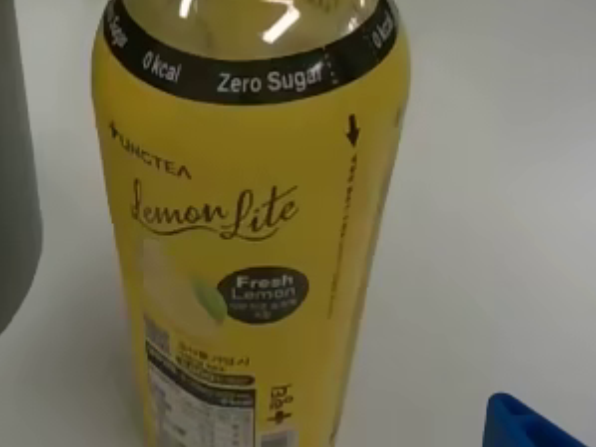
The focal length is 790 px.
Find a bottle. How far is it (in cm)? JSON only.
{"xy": [248, 108], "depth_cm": 12.9}
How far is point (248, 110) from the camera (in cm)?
13.0
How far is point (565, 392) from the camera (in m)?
0.270
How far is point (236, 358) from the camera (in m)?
0.177
